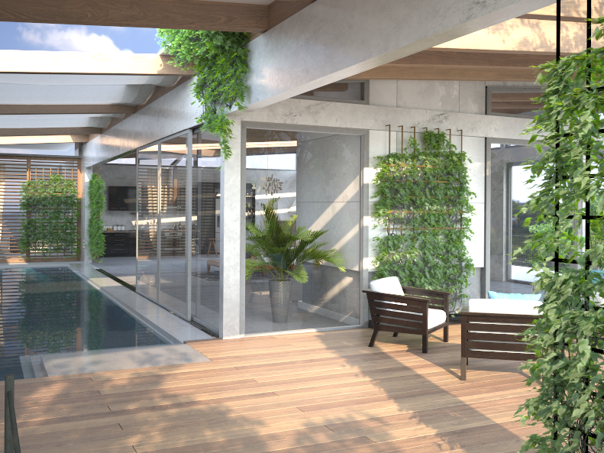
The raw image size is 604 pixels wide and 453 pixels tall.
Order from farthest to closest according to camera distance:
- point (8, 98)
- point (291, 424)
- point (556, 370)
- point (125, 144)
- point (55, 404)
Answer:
point (125, 144), point (8, 98), point (55, 404), point (291, 424), point (556, 370)

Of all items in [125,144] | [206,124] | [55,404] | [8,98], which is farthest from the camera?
[125,144]

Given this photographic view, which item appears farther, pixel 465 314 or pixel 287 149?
pixel 287 149

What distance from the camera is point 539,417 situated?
3535 millimetres

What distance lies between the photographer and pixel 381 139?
9.13m

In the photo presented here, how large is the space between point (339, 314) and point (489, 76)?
3.84 metres

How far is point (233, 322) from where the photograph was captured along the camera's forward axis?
8268mm

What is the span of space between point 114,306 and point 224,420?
6.88 metres

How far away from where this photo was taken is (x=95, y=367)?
681 cm

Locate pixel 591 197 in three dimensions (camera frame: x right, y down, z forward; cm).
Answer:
(137, -14, 318)

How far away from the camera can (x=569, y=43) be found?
7.48m

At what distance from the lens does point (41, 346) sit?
8210mm

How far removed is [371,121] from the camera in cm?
901

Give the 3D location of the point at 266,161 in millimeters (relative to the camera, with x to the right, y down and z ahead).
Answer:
(-448, -812, 8449)

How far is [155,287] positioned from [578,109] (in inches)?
365

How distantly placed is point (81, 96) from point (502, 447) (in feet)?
30.9

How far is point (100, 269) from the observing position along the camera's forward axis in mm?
17576

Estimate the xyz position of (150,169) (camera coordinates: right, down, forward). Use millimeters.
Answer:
(-2666, -994, 11915)

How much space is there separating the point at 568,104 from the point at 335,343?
514 cm

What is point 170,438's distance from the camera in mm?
4712

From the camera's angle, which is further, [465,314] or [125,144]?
[125,144]

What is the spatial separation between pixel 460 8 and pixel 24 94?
8.94 metres

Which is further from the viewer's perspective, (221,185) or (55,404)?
(221,185)
